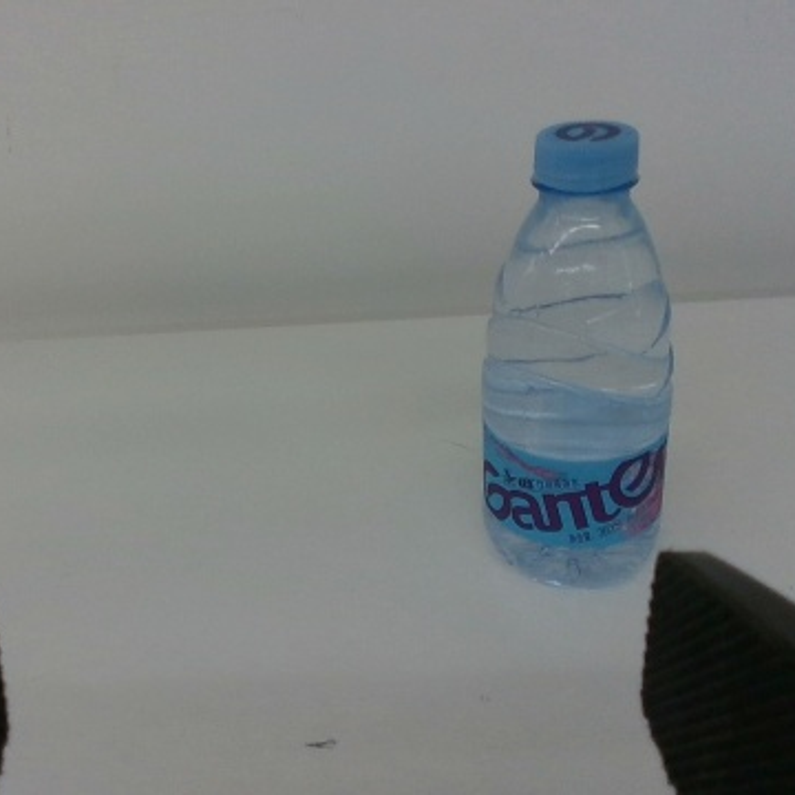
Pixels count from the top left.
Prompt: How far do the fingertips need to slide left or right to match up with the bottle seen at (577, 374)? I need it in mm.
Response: Right by 89 mm

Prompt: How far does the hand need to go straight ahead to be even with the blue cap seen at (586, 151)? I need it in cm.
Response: 21.4 cm

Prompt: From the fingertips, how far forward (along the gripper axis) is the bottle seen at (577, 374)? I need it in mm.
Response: 212 mm

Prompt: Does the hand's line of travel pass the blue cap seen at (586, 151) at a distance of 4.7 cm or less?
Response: No

